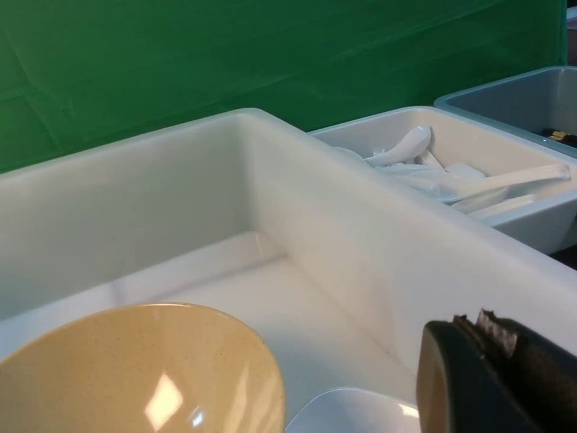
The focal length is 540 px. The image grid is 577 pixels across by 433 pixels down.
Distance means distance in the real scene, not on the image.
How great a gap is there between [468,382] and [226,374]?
0.307 metres

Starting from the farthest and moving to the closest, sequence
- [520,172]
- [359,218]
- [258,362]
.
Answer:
[520,172] > [359,218] > [258,362]

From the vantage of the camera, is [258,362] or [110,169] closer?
[258,362]

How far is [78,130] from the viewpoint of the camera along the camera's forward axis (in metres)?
0.598

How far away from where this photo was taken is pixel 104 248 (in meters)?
0.604

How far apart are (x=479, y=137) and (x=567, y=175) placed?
0.129 meters

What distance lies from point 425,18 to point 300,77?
0.603ft

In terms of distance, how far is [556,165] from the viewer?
52.9 centimetres

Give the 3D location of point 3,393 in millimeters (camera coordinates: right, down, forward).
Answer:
(-202, 126, 377)

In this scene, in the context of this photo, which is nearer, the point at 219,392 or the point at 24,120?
the point at 219,392

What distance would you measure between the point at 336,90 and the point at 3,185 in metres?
0.406

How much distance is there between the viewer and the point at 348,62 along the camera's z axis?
0.692 metres

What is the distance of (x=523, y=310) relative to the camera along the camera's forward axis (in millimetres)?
298

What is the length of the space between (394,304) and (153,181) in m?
0.308

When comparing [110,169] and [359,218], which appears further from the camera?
[110,169]

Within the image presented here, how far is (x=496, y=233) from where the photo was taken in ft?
1.074

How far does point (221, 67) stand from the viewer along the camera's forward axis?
0.630m

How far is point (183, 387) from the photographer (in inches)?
15.97

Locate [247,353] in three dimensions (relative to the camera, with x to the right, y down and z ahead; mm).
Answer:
(-28, 95, 371)

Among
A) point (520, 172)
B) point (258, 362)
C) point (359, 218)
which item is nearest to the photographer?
point (258, 362)

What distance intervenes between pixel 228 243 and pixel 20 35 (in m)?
0.318

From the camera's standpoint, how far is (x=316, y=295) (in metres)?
0.552

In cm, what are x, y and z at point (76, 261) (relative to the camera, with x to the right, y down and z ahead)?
(-23.7, 5.1, 59.6)
